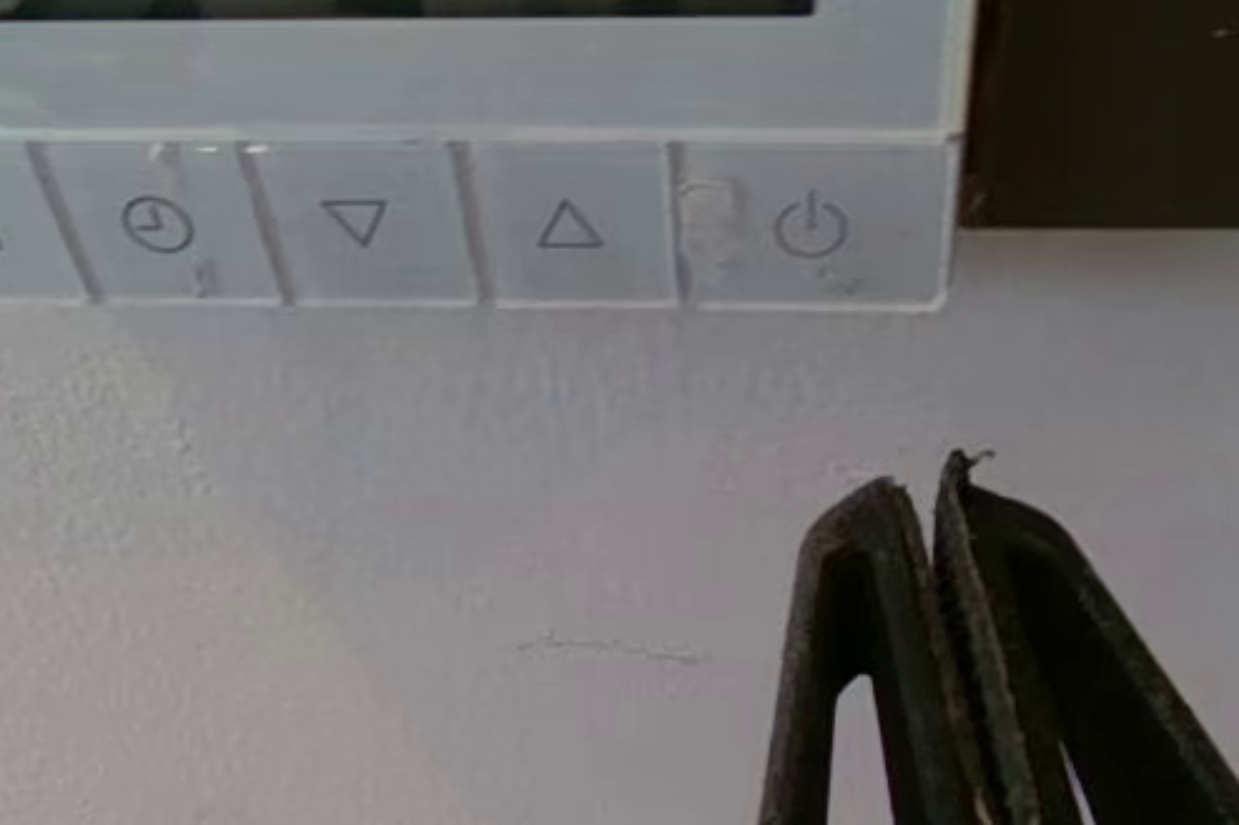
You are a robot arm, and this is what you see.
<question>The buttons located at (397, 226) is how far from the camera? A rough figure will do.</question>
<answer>Around 12 cm</answer>
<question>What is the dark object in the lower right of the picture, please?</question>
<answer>A gripper with two jaws</answer>
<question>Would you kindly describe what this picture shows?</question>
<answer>A dark gripper points up towards a white control panel with a row of symbol-marked buttons, mounted on a pale, textured wall.</answer>
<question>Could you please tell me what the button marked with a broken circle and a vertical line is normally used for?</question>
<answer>It is normally used to turn a device on or off.</answer>
